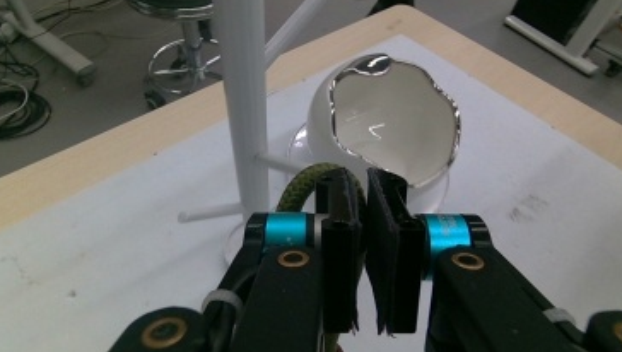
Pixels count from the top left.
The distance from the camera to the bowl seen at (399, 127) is 360mm.
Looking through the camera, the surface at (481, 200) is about 376mm away.
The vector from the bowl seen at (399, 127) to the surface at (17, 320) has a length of 351mm.
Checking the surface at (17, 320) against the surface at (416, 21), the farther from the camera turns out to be the surface at (416, 21).
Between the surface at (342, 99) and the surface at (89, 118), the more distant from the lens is the surface at (89, 118).
